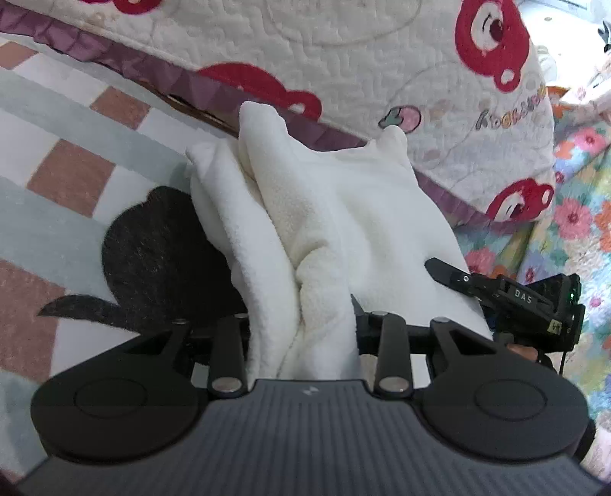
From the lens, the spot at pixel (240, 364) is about 7.0 cm away.
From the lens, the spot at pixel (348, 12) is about 28.7 cm away.
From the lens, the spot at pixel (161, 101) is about 31.4 cm away.
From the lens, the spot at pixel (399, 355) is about 7.4 cm away.
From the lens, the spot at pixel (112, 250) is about 18.0 cm away.
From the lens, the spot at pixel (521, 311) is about 19.9 cm away.
